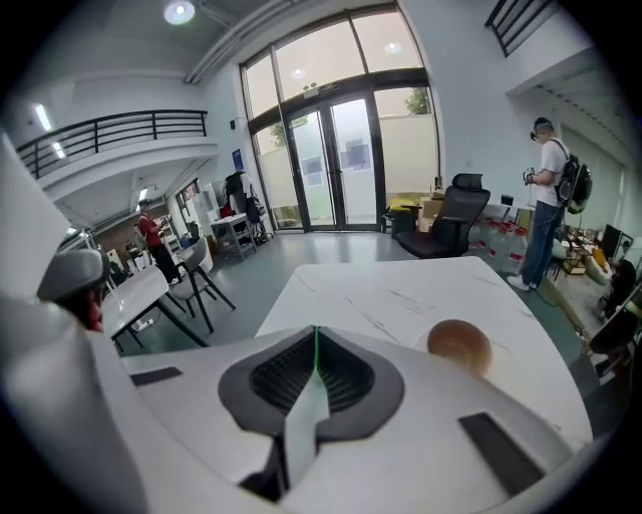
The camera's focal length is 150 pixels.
1. Can you measure the point at (326,122) to the point at (390,165)? Give it in centimetres. Roughly is fine. Number only.
133
2. Distance of the point at (283,169) from the lens? Give it in centimetres. Roughly is fine. Number only.
290
3. Please determine how far apart the point at (277,207) and the point at (443,245) are. Give it in centimetres. Roughly is fine. Number only.
326
4. I want to know how far the point at (370,143) is from the camera. Give it in centimetres. Roughly is fine. Number only.
208
